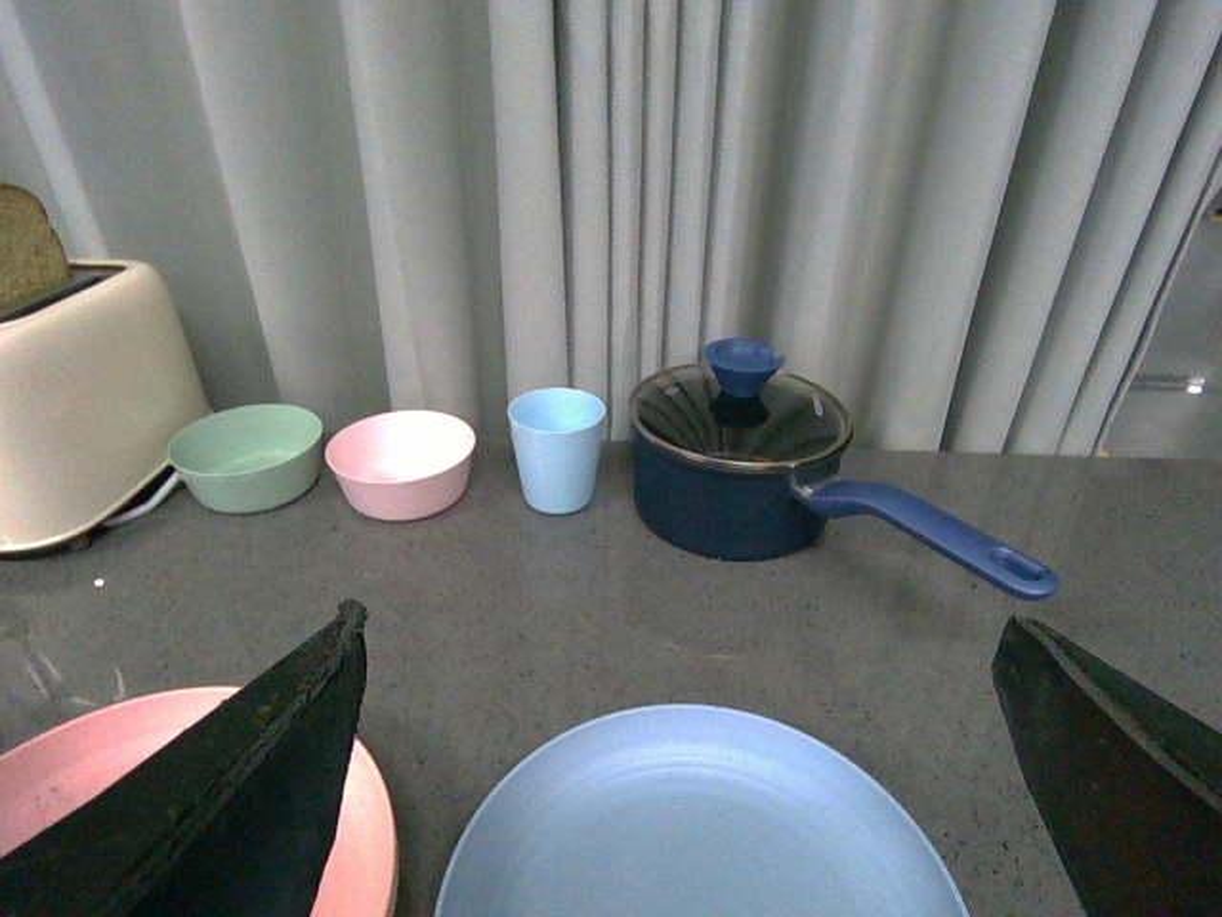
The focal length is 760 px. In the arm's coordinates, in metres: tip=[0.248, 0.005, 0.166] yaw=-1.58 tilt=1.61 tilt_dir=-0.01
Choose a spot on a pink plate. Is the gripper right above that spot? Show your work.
Pink plate: at (65, 765)
Where the gripper would land: below the picture
Offset right in the picture ~ -0.279 m
Offset up in the picture ~ 0.176 m
Picture right, in the arm's axes = (cos(yaw), sin(yaw)) = (cos(-1.58), sin(-1.58)) = (-0.009, -1.000)
Picture up, in the arm's axes = (-sin(yaw), cos(yaw)) = (1.000, -0.009)
Move = offset right * picture right + offset up * picture up = -0.279 * (-0.009, -1.000) + 0.176 * (1.000, -0.009) = (0.179, 0.277) m
Target = tip + move = (0.248, 0.005) + (0.179, 0.277) = (0.427, 0.282) m
Length of the move = sqrt(0.179**2 + 0.277**2) = 0.330 m
Lined up (within 0.02 m)? 0.330 >= 0.02, so no
